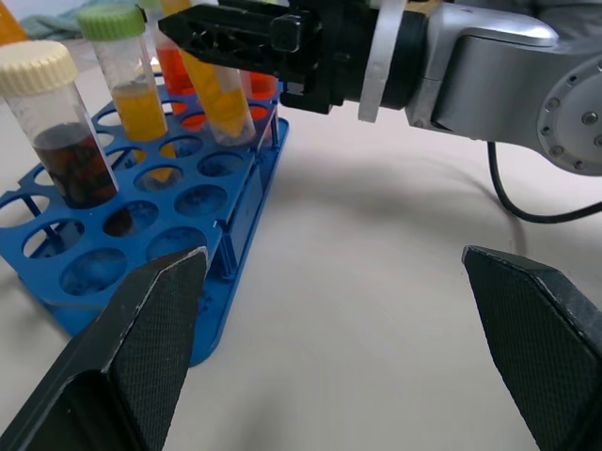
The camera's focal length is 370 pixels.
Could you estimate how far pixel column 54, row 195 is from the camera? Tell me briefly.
Pixel column 54, row 195 is at a depth of 20.6 centimeters.
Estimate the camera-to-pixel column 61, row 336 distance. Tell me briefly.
The distance from the camera to pixel column 61, row 336 is 19.0 centimeters.
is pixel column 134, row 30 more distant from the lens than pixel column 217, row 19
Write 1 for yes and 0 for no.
1
